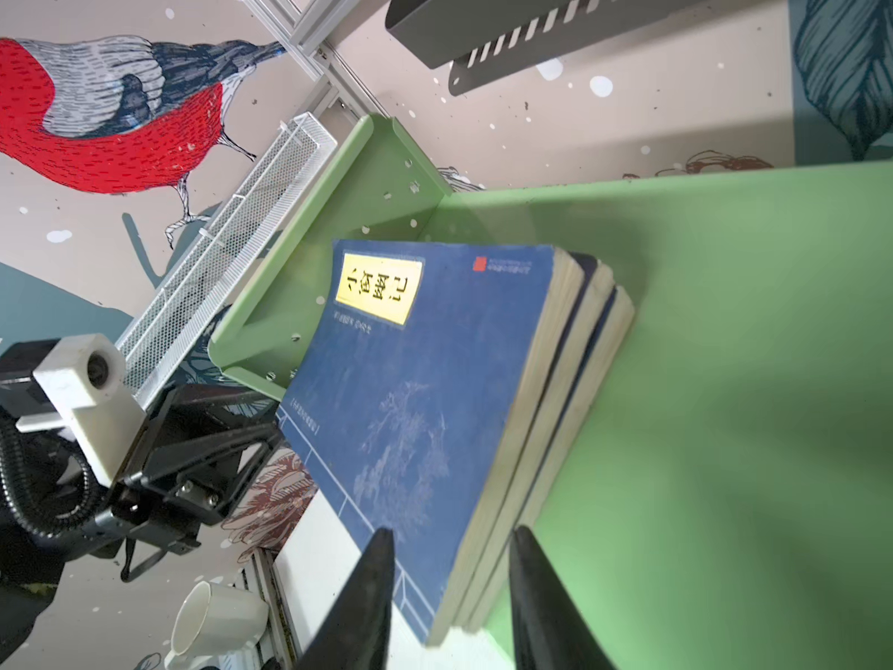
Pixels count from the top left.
The yellow label: lateral and vertical shift needed to align the TCP? In inches, please. Format: JSON Use signs: + is right and up.

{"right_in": -1.4, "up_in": 0.6}

How much approach distance remains between the fingertips and the book seen at x=406, y=412? In inches, please. Format: JSON

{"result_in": 2.6}

Gripper pointing at the book seen at x=406, y=412 with under 0.4 inches of offset from its axis? Format: JSON

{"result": false}

